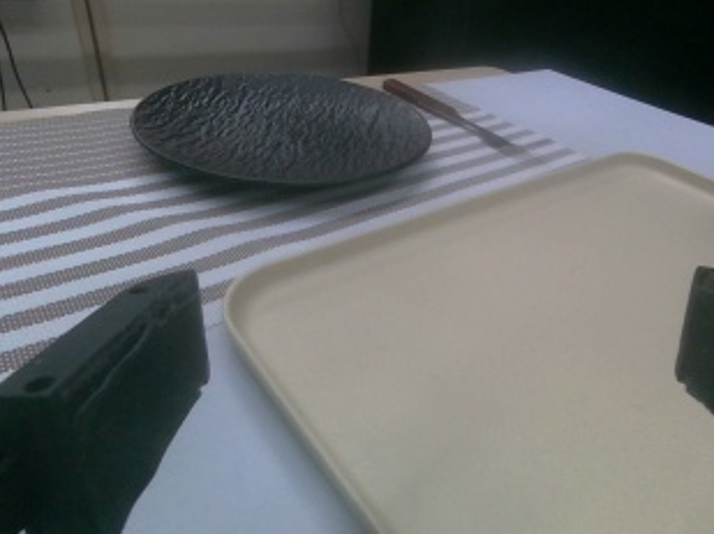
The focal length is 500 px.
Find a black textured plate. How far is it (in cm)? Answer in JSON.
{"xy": [266, 128], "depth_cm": 38.2}
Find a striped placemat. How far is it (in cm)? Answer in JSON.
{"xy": [51, 216], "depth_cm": 26.7}
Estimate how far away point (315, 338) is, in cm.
21.4
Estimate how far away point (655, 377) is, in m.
0.219
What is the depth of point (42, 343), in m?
0.196
